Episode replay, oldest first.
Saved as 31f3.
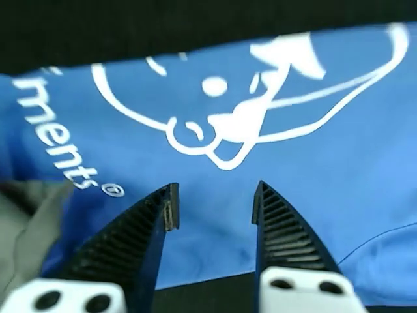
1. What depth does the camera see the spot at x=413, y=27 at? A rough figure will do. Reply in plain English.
That's 166 mm.
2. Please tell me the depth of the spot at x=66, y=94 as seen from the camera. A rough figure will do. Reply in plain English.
About 177 mm from the camera.
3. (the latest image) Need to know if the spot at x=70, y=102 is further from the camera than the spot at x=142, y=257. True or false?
true
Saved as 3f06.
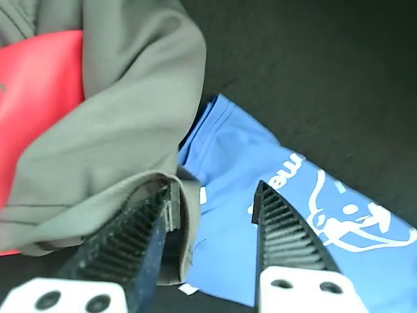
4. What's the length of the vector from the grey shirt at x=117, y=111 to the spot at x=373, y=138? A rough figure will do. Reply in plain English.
About 221 mm.
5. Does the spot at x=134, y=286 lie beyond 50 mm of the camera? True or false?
true
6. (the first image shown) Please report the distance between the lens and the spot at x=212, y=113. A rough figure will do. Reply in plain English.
It's roughly 180 mm from the lens.
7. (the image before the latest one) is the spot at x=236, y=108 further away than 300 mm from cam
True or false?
false
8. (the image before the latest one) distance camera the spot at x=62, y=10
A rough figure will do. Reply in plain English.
Its depth is about 162 mm.
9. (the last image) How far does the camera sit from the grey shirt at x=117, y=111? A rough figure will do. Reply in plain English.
Close to 158 mm.
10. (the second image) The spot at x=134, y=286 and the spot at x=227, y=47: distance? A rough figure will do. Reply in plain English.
Straight line: 215 mm.
